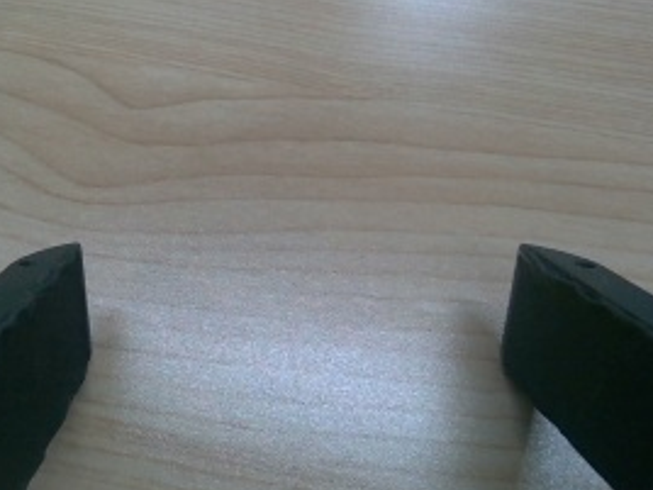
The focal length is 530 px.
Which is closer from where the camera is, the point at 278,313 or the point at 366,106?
the point at 278,313

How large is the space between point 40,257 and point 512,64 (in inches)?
5.05

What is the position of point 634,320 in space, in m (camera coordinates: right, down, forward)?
(0.037, 0.009, 0.071)

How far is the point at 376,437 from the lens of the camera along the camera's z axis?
0.099m

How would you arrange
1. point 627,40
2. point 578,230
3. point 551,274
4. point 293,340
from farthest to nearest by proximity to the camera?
point 627,40
point 578,230
point 293,340
point 551,274

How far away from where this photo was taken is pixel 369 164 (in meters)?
0.128

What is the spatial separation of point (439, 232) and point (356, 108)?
0.039m

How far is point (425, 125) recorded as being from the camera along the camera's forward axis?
136 mm

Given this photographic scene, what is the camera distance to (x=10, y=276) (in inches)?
2.72

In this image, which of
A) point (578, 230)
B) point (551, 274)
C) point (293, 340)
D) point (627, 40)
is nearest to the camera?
point (551, 274)

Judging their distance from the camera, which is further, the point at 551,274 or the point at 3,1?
the point at 3,1

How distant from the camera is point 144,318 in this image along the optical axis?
0.103 metres

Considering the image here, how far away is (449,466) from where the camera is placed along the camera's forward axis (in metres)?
0.098

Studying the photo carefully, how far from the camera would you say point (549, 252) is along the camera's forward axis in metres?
0.090

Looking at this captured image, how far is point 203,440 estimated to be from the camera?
0.094 metres

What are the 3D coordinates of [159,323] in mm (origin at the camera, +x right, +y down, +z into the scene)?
(-34, 16, 103)

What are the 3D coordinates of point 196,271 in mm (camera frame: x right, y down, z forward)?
(-28, 6, 109)

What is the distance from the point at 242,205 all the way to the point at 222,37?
5.5cm

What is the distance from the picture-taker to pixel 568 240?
12.5cm

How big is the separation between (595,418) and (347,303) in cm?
4.8

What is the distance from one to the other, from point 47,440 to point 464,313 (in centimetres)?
8.1

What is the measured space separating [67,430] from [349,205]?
7.4cm

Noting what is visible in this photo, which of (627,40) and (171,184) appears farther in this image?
(627,40)
